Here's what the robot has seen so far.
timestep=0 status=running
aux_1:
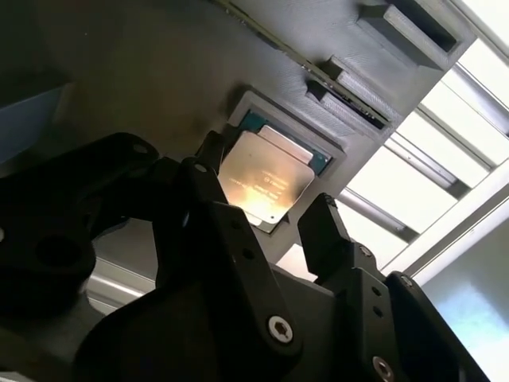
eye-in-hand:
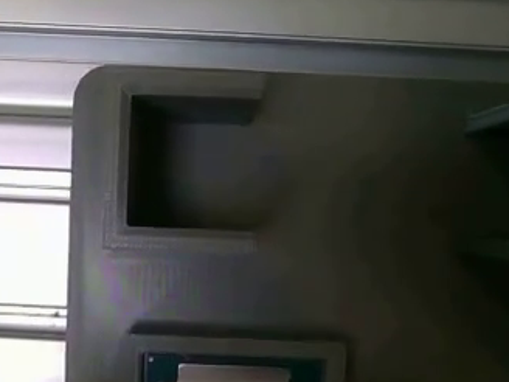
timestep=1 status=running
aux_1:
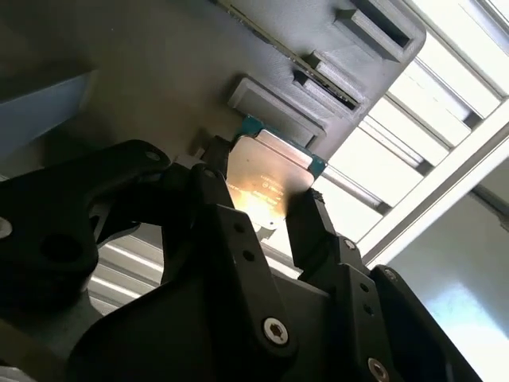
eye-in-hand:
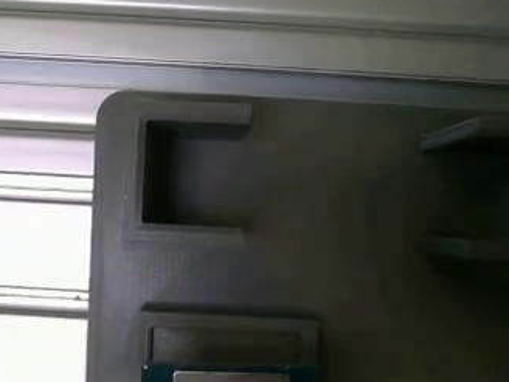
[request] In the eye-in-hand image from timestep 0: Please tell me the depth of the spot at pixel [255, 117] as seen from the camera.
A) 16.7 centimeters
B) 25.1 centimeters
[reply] A
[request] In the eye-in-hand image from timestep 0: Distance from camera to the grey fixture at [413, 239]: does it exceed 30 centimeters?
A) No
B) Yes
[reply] A
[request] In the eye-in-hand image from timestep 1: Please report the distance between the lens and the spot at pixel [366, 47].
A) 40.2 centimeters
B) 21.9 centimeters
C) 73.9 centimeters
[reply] B
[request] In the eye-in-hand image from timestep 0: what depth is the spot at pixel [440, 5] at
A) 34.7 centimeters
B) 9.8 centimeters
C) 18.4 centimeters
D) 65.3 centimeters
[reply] C
